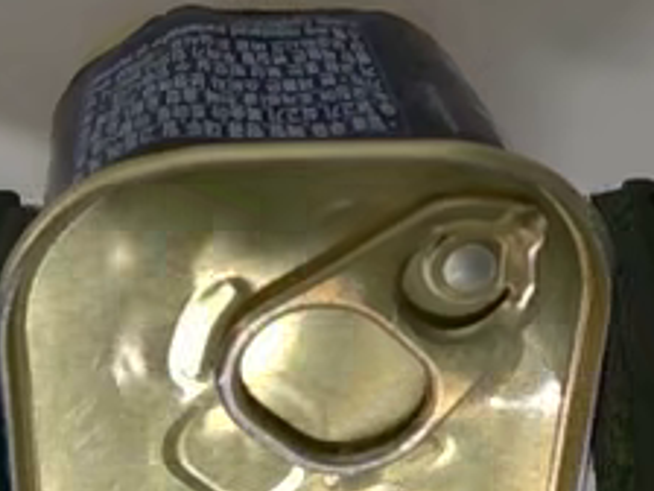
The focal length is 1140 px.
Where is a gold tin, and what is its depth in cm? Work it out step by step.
Position in the image: (299, 369)
Edges: (16, 489), (576, 489)
Span in pixels = 576 − 16 = 560 px
Physical span ≈ 5.4 cm
Distance from the camera = focal length × physical span / span in pixels = 1140 × 5.4 / 560 = 11.0 cm
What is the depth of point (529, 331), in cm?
10.9
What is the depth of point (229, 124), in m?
0.104
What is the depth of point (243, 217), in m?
0.101
